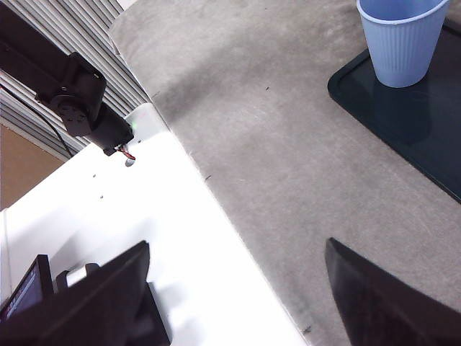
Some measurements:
Input: Suppose the left side of the image were blacked out. Would the part of the tray at (x=415, y=118) be hidden?
Output: No
Input: On which side should I place a label so it sits over the tray at (x=415, y=118), right or left?
Output: Right
